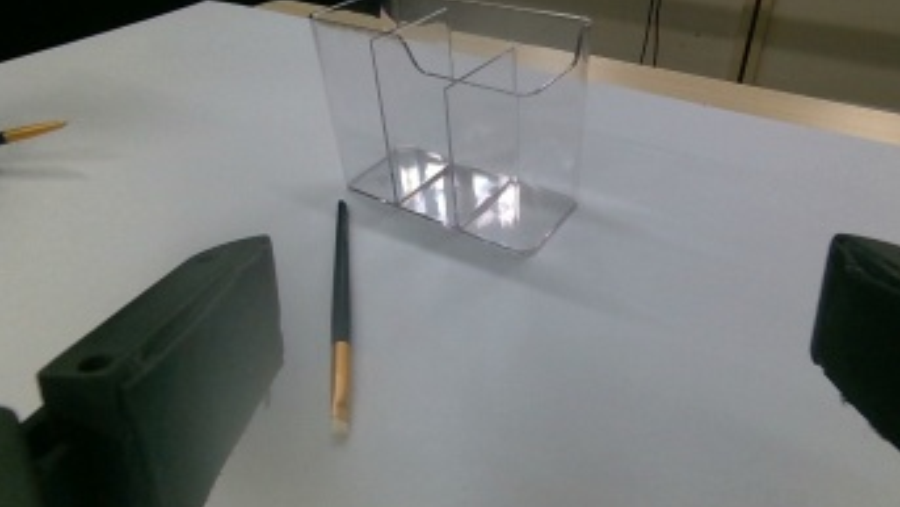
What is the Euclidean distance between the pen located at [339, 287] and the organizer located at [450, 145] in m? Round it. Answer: Best guess: 0.08 m.
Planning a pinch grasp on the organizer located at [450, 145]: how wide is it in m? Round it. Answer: Around 0.13 m across.
